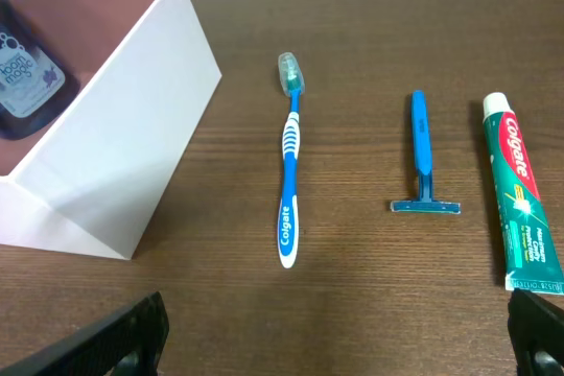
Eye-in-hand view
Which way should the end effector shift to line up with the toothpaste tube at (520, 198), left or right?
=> Right.
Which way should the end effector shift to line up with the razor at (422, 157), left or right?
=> Right.
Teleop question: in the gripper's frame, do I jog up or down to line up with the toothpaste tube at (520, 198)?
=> Down.
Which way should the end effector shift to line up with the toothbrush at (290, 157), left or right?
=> Left.
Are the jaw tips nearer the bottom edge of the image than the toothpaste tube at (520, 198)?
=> Yes.
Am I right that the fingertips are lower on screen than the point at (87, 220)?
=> Yes.
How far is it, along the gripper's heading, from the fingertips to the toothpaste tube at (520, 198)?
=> Approximately 4.4 inches.
